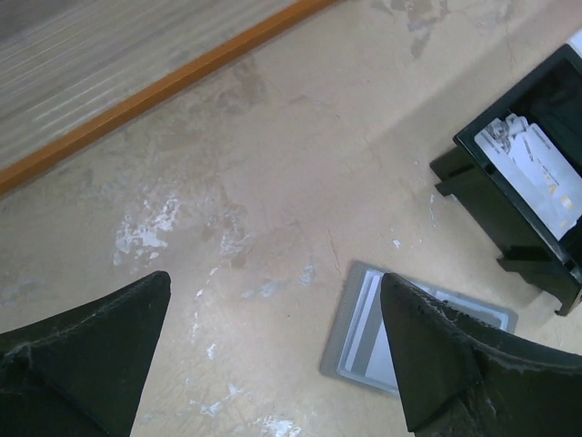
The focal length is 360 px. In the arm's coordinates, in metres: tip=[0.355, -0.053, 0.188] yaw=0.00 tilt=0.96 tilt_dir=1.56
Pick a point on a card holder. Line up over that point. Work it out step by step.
Card holder: at (359, 332)
Spot straight below the gripper: (282, 274)
Error right in the picture ≈ 0.069 m
Error up in the picture ≈ -0.052 m
Picture right, in the arm's axes = (cos(yaw), sin(yaw)) = (cos(0.00), sin(0.00)) = (1.000, 0.000)
Picture up, in the arm's axes = (-sin(yaw), cos(yaw)) = (0.000, 1.000)
Move = error right · picture right + error up · picture up = 0.069 · (1.000, 0.000) + (-0.052) · (0.000, 1.000) = (0.069, -0.052) m
Target = tip + move = (0.355, -0.053) + (0.069, -0.052) = (0.424, -0.105) m
Length of the move = √(0.069² + (-0.052)²) = 0.086 m
Lined up to begin with (within 0.02 m)? 0.086 ≥ 0.02, so no
